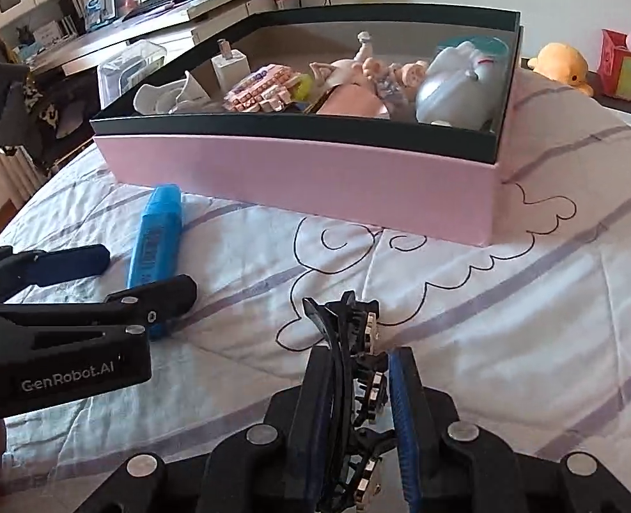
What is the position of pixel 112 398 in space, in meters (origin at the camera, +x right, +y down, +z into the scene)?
(-0.093, 0.063, 0.152)

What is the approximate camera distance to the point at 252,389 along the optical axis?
0.473 feet

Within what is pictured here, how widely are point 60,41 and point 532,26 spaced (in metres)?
2.351

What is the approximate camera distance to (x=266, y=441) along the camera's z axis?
74 millimetres

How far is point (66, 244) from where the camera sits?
0.243 meters

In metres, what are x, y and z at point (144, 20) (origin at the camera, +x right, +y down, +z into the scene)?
(-0.583, -0.767, 1.042)

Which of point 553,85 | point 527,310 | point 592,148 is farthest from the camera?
point 553,85

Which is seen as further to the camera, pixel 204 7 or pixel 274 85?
pixel 204 7

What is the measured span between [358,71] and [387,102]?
28 mm

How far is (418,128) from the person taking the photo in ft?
0.474

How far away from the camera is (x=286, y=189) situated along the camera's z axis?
203mm

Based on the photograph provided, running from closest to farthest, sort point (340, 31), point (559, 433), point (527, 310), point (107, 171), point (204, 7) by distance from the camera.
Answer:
1. point (559, 433)
2. point (527, 310)
3. point (107, 171)
4. point (340, 31)
5. point (204, 7)

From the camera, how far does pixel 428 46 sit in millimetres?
316

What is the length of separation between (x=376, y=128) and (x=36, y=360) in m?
0.148

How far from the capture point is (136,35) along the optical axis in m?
1.017

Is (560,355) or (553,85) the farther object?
(553,85)

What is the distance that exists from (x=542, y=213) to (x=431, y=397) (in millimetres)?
129

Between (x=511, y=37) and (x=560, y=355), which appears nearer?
(x=560, y=355)

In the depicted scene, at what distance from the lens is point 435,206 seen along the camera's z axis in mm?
165

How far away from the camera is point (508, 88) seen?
16.2 centimetres

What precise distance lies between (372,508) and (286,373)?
0.200 ft

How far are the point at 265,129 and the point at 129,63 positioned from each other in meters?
0.191

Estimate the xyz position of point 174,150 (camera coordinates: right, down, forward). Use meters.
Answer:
(-0.087, -0.064, 0.224)
